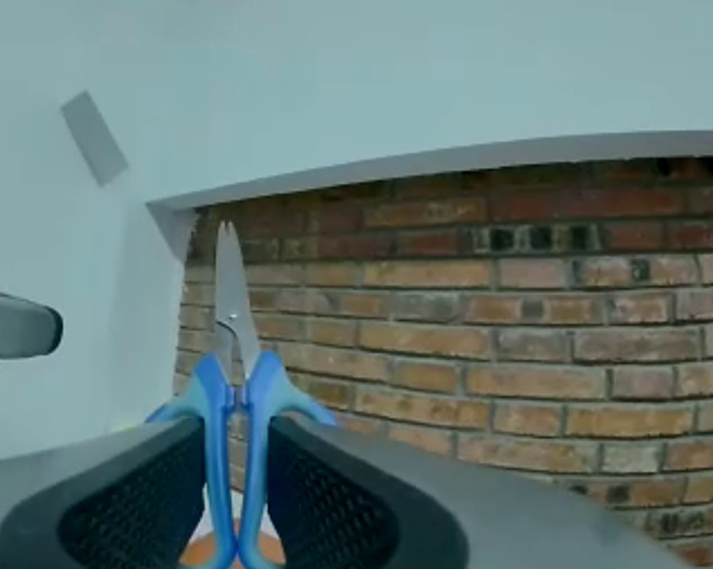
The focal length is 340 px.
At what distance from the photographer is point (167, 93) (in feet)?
2.371

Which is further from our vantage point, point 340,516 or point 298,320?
point 298,320

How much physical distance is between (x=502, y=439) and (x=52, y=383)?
840 millimetres

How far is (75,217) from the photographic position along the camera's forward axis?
0.635 metres

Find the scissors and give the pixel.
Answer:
[228, 439]

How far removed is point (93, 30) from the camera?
0.614m

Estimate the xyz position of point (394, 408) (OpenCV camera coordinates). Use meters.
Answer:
(0.075, 0.223, 0.626)

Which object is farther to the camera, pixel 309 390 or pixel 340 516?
pixel 309 390

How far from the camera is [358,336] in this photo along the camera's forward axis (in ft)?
2.176

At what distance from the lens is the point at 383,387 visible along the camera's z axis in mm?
636

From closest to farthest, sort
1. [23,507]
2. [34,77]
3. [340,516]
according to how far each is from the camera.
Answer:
1. [23,507]
2. [340,516]
3. [34,77]

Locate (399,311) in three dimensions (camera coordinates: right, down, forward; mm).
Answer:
(79, 50, 649)

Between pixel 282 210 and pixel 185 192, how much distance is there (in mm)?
225

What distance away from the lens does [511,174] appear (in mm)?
616

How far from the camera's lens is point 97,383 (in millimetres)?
585

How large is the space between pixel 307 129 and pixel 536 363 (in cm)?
56.3

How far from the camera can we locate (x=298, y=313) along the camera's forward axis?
0.706 m

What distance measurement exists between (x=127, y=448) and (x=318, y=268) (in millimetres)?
643
